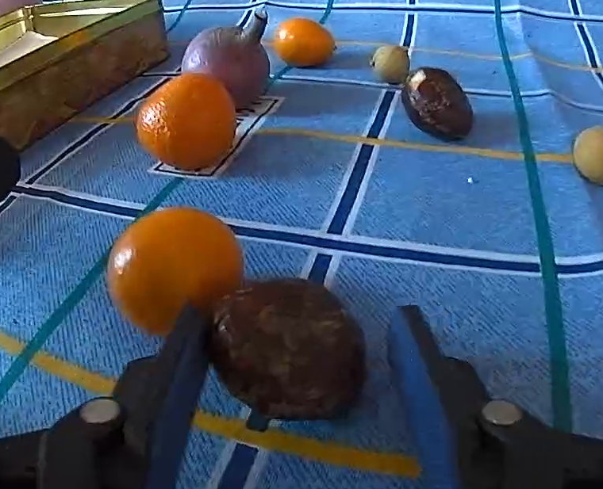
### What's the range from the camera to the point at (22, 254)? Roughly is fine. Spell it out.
Seventeen centimetres.

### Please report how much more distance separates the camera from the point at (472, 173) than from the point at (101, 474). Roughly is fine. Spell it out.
Fourteen centimetres.

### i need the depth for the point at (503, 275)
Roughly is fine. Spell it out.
Fifteen centimetres.

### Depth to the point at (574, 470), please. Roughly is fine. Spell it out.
Seven centimetres.

